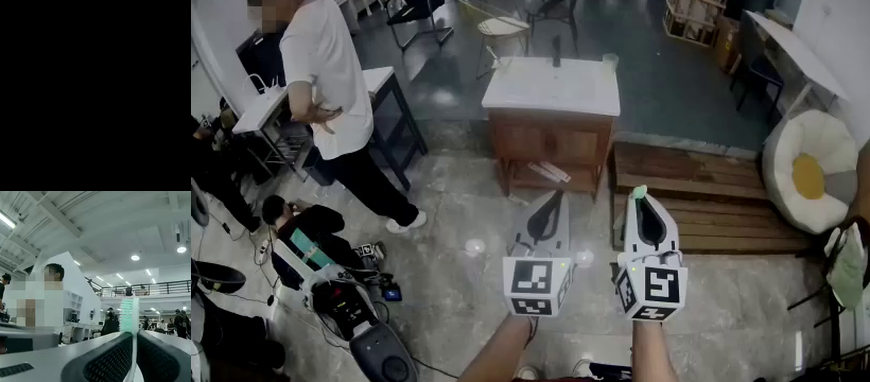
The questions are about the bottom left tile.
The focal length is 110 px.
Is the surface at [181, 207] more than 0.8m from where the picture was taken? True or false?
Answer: true
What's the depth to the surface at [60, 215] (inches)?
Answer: 74.3in
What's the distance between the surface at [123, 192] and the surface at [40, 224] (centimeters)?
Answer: 186.5cm
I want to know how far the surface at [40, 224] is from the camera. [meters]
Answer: 2.293m
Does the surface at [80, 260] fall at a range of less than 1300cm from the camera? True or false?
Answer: true
